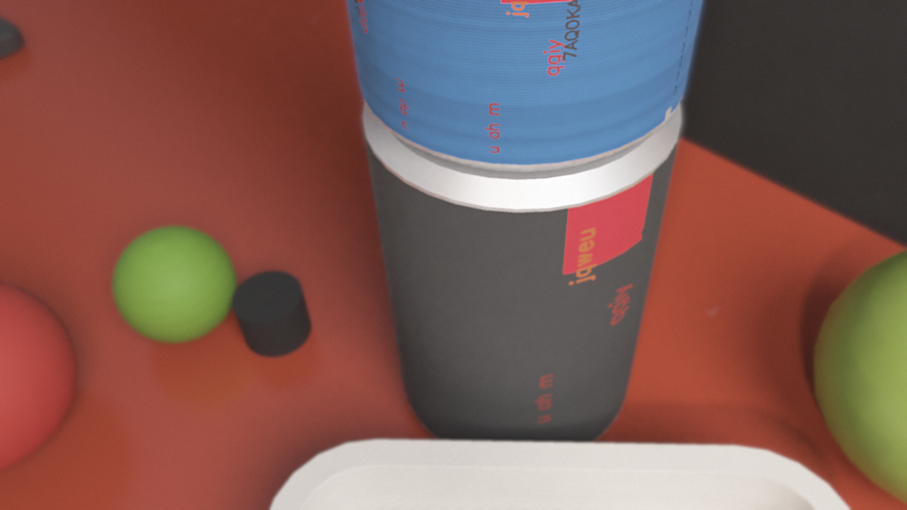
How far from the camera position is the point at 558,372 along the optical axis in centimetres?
19.7

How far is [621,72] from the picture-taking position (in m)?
0.141

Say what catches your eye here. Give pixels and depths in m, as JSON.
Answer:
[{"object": "ball", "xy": [173, 284], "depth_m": 0.246}, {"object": "can", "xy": [518, 285], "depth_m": 0.172}]

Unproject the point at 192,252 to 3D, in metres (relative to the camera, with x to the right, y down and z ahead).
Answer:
(-0.085, -0.001, 0.251)

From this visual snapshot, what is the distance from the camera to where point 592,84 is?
140mm

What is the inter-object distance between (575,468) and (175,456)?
0.126 metres

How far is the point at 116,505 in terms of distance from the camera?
230 mm

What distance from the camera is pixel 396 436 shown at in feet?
0.794

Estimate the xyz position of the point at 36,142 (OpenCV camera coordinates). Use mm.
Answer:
(-194, -53, 360)

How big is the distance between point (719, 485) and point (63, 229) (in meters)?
0.266

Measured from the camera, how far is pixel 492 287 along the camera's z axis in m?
0.174

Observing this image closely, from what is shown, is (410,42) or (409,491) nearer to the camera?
(410,42)

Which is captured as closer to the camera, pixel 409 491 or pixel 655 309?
pixel 409 491

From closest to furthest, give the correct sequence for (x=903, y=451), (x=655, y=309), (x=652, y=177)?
1. (x=652, y=177)
2. (x=903, y=451)
3. (x=655, y=309)

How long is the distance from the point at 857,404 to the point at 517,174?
0.366ft

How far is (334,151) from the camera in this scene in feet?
1.134

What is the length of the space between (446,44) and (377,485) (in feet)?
0.395

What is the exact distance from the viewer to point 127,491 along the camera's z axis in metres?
0.233
